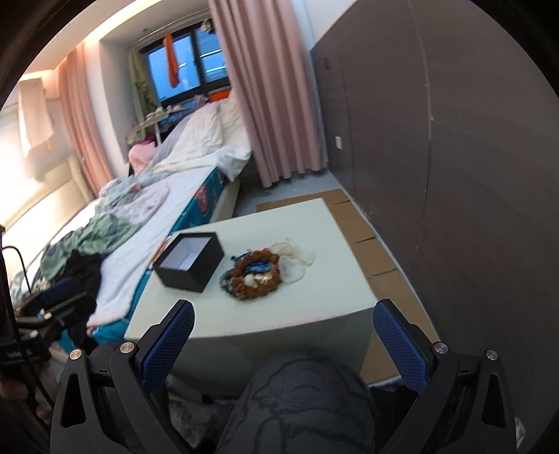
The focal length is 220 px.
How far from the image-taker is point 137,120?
1834 millimetres

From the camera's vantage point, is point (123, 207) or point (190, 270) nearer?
point (190, 270)

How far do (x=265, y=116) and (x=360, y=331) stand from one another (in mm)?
1710

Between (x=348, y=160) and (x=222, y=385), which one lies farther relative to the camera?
(x=348, y=160)

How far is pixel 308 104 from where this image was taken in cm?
151.5

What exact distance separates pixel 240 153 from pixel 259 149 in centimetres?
18.7

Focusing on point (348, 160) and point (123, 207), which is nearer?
point (123, 207)

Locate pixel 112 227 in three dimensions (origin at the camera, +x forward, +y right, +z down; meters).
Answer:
(0.650, -0.664, -0.052)

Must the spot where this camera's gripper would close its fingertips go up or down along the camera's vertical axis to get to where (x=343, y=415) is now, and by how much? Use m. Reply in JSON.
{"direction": "down", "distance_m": 0.133}

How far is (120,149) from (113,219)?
1.675 metres

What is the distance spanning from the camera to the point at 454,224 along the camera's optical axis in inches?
18.13

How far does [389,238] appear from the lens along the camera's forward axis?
3.129 ft

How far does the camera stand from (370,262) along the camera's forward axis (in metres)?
0.941

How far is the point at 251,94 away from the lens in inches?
54.61

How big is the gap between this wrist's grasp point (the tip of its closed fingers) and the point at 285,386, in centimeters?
13.5

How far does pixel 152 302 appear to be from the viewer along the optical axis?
0.361 metres

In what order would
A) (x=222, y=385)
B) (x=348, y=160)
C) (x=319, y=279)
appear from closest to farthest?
(x=319, y=279), (x=222, y=385), (x=348, y=160)

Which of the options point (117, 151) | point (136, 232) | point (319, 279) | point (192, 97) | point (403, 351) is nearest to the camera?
point (403, 351)

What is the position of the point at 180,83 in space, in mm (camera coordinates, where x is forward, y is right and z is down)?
(2087, -1383, -2127)

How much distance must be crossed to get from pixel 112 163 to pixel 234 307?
2457 mm

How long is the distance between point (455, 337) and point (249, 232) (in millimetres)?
709

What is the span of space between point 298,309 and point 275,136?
5.417ft

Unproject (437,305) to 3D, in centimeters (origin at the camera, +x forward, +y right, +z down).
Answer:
(58.1, 54.1, 22.7)

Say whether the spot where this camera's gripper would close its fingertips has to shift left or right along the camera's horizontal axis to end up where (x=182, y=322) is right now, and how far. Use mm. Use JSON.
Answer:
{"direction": "left", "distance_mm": 49}

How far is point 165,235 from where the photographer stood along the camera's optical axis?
587 mm

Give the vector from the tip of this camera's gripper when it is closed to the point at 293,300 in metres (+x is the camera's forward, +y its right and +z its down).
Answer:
(0.188, 0.016, 0.054)

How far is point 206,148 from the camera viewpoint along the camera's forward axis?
1415 millimetres
